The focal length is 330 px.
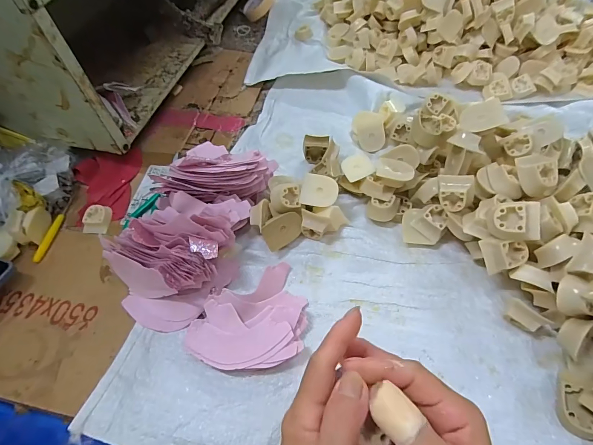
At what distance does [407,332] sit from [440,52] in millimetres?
540

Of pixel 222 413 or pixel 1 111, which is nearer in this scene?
pixel 222 413

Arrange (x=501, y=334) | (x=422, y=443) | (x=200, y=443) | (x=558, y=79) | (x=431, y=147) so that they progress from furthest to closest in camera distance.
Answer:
(x=558, y=79) > (x=431, y=147) > (x=501, y=334) > (x=200, y=443) > (x=422, y=443)

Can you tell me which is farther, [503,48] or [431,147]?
[503,48]

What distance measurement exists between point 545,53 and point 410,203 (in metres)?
0.43

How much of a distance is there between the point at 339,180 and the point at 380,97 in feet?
0.71

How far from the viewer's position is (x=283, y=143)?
1.858 ft

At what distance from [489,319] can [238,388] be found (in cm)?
29.9

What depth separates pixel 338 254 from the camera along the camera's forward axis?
45.3 centimetres

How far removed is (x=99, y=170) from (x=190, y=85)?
259 mm

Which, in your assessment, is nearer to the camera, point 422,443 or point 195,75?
point 422,443

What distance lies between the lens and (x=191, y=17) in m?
0.69

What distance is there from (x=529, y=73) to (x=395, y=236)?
1.465 ft

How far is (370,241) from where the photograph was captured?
454mm

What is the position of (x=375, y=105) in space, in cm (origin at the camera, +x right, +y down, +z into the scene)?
(14.1, -20.9, 58.9)

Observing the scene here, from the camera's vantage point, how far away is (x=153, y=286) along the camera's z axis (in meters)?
0.42

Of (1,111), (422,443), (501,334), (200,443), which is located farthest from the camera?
(1,111)

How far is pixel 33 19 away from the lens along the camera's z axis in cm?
36.4

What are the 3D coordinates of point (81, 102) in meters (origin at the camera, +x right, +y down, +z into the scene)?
(-0.295, -0.164, 0.453)

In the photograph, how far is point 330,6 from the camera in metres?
0.78

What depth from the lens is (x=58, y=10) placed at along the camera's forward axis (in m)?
0.61

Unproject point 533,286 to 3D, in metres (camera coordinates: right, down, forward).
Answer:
(0.263, 0.071, 0.366)

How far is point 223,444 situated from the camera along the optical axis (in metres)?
0.33
